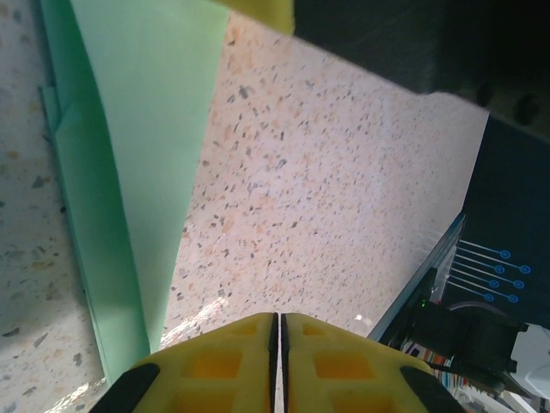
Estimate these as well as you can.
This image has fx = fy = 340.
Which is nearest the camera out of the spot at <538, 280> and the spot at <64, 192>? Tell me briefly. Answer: Closer: the spot at <64, 192>
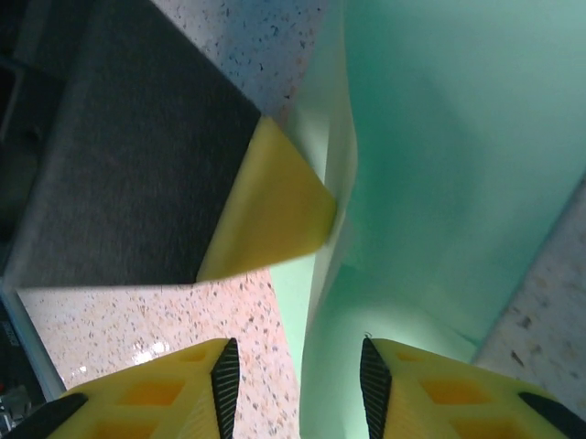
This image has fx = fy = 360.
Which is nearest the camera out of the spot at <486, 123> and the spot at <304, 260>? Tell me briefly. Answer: Closer: the spot at <486, 123>
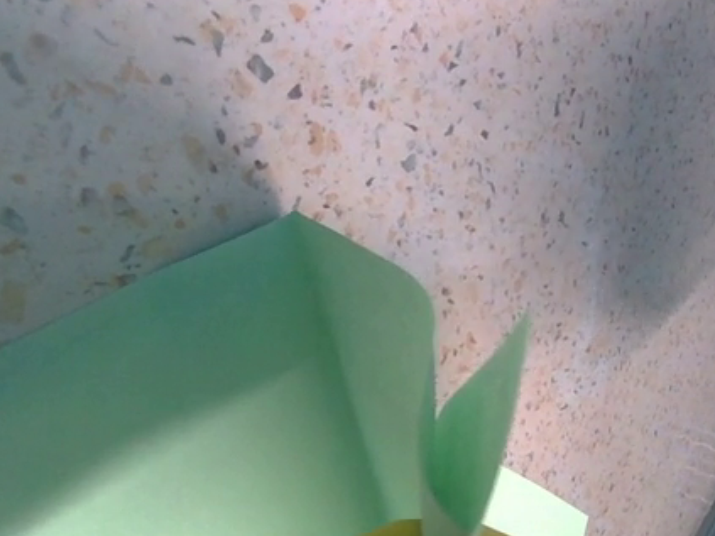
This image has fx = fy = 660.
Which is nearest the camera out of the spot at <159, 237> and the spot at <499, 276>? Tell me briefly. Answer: Closer: the spot at <159, 237>
